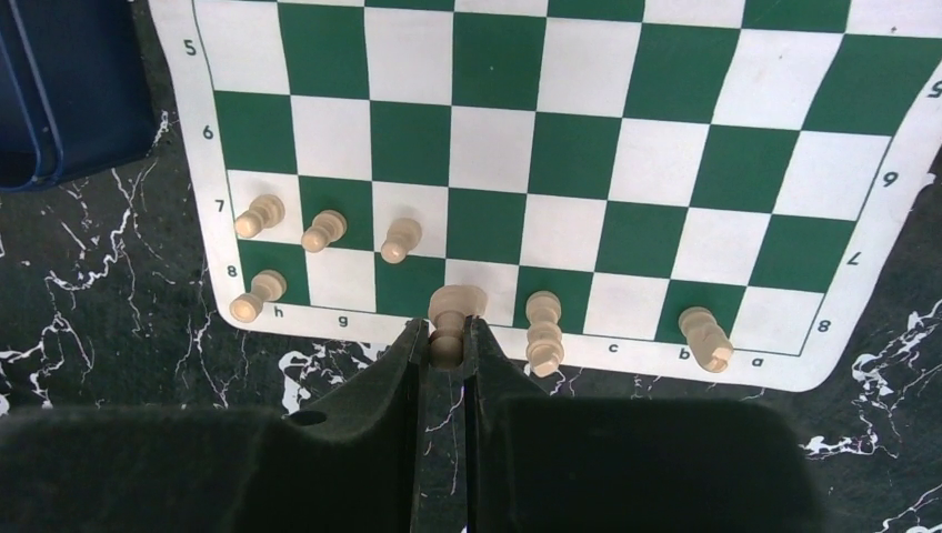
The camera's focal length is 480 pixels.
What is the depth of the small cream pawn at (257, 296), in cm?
24.4
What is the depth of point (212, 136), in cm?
22.8
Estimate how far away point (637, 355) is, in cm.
25.7
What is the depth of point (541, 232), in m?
0.232
